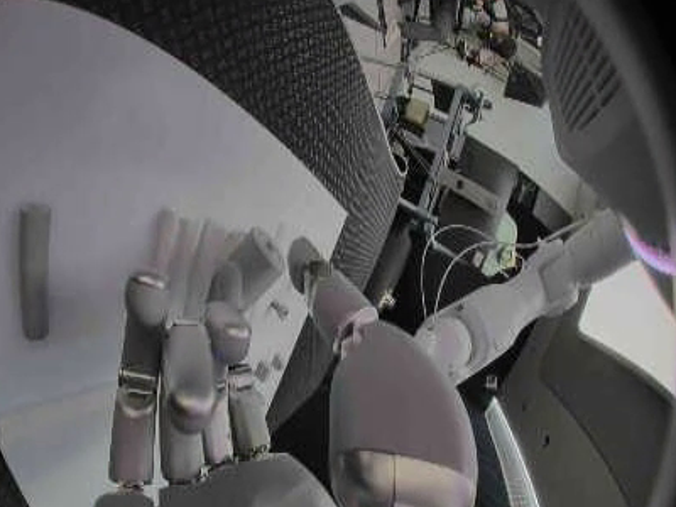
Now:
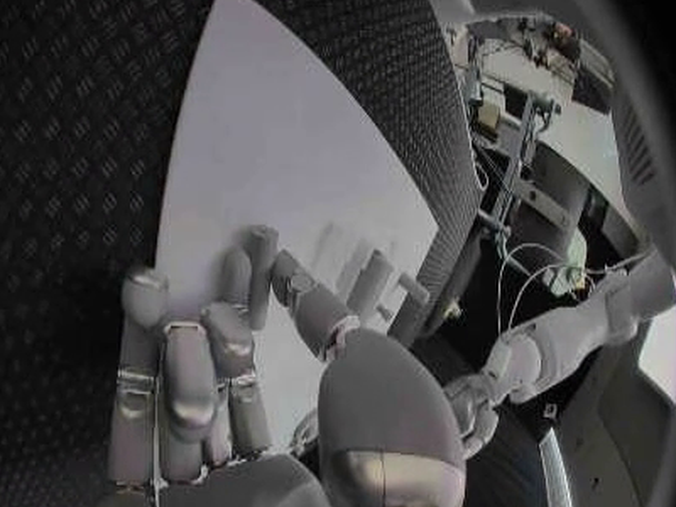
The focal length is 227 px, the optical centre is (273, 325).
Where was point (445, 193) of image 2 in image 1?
[356, 183]
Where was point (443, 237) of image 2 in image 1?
[359, 226]
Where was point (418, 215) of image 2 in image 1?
[314, 200]
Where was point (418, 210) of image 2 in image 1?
[313, 194]
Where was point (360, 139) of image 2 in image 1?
[201, 111]
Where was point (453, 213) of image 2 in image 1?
[369, 203]
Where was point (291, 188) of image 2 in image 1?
[102, 182]
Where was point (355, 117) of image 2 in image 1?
[188, 86]
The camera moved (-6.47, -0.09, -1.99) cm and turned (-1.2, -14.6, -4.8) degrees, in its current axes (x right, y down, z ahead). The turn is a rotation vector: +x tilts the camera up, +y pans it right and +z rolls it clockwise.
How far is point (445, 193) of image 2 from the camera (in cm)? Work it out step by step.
In image 1: (356, 183)
Lens distortion: too large to triangulate
Estimated depth ≈ 26.8 cm
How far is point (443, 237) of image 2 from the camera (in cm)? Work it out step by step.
In image 1: (359, 226)
Lens distortion: too large to triangulate
Estimated depth ≈ 35.6 cm
